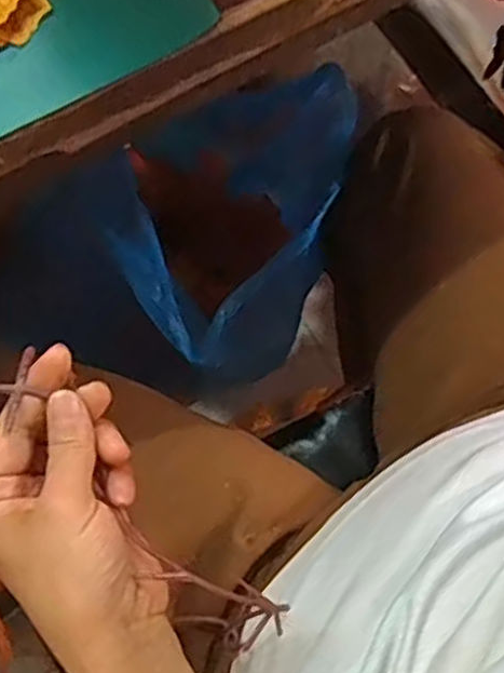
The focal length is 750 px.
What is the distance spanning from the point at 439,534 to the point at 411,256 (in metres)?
0.297

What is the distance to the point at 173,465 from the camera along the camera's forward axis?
0.471m

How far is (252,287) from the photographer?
69.4 centimetres

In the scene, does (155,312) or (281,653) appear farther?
(155,312)

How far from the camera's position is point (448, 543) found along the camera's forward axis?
1.190ft

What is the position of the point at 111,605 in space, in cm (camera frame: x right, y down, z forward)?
(-5.5, 10.6, 28.2)

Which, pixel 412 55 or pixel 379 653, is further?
pixel 412 55

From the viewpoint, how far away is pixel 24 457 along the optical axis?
1.042 feet

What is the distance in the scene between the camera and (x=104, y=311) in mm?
1056

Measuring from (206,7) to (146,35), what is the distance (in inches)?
1.16

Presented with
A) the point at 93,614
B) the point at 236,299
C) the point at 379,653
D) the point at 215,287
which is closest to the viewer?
the point at 93,614

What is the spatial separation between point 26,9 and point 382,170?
374mm

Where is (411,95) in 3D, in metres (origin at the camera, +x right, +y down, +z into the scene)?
(0.230, -0.349, 1.190)

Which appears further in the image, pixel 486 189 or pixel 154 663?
pixel 486 189

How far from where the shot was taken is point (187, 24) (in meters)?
0.353

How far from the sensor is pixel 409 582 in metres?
0.361

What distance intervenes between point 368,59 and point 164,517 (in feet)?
3.098

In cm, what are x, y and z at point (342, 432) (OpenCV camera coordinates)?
(6.9, 7.6, 59.2)

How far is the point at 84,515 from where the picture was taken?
29.0 centimetres

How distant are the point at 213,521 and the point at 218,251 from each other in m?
0.610

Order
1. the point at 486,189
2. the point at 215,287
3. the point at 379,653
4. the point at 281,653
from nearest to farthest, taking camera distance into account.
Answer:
1. the point at 379,653
2. the point at 281,653
3. the point at 486,189
4. the point at 215,287

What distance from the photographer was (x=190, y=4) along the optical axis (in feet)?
1.166
